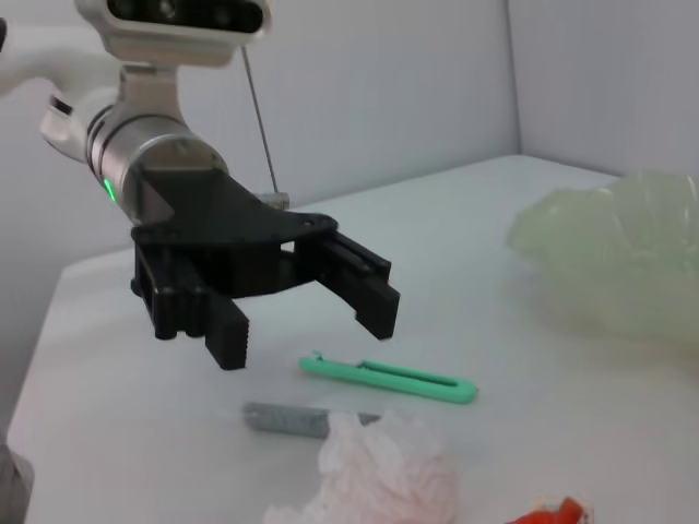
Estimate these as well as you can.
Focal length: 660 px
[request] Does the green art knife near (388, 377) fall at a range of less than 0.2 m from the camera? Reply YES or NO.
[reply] NO
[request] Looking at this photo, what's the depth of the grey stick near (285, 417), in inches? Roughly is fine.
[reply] 14 in from the camera.
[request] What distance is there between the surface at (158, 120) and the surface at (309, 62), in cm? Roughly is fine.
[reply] Around 49 cm.
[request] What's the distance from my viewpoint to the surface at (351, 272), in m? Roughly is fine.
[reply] The surface at (351, 272) sits about 0.29 m away.
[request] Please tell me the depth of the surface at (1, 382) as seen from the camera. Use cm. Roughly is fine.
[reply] Around 80 cm.
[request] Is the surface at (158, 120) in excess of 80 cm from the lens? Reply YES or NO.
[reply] NO
